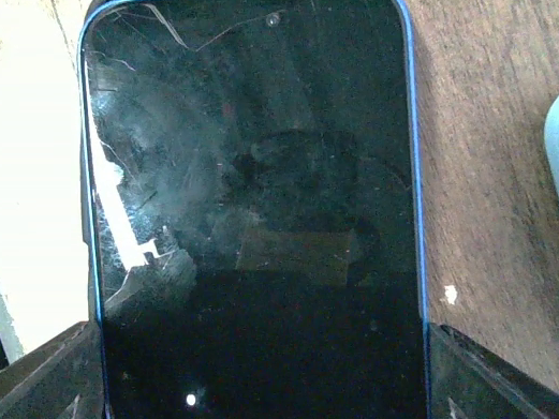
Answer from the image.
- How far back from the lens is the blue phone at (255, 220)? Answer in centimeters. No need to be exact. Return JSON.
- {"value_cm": 9}
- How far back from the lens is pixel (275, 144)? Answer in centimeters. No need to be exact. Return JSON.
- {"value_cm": 9}
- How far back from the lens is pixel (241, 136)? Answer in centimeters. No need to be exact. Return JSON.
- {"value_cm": 9}
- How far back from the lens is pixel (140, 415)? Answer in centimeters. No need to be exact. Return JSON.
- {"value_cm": 9}
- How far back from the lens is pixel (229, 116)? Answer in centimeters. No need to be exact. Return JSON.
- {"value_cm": 9}
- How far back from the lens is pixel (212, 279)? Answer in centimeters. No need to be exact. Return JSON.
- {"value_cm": 9}
